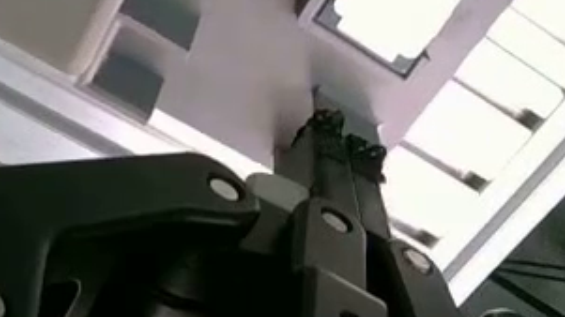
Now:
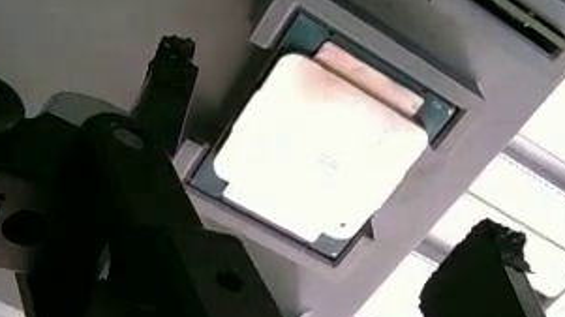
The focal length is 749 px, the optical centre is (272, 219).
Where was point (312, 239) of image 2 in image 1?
[391, 60]
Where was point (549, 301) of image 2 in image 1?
[541, 121]
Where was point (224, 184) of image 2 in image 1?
[338, 18]
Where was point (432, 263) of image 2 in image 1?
[464, 90]
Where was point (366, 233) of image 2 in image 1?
[425, 55]
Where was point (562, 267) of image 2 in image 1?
[550, 95]
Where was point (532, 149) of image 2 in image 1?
[530, 6]
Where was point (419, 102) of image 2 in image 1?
out of view
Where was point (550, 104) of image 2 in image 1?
out of view
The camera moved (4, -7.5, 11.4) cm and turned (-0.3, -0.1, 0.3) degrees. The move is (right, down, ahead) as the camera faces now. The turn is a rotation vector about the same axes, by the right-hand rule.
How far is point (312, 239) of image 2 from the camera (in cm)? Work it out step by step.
Match in image 1: (391, 60)
Lens distortion: small
With the camera's turn undone = (391, 60) rotated by (0.3, 0.1, -0.3) degrees = (392, 55)
Shift in y = 55 - 239 = -184 px
Pixels from centre = 55 - 219 = -164 px
Depth = (focal length * move down - pixels from centre * move ahead) / shift = (749 * (-7.5) - (-164) * 11.4) / (-184) = (-5617.5 - (-1869.6)) / (-184) = -3747.9 / (-184) = 20.4 cm
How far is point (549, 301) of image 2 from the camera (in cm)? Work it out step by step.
Match in image 1: (541, 121)
Lens distortion: small
With the camera's turn undone = (541, 121) rotated by (0.3, 0.1, -0.3) degrees = (542, 116)
Shift in y = 116 - 301 = -185 px
Pixels from centre = 116 - 219 = -103 px
Depth = (focal length * move down - pixels from centre * move ahead) / shift = (749 * (-7.5) - (-103) * 11.4) / (-185) = (-5617.5 - (-1174.2)) / (-185) = -4443.3 / (-185) = 24.0 cm
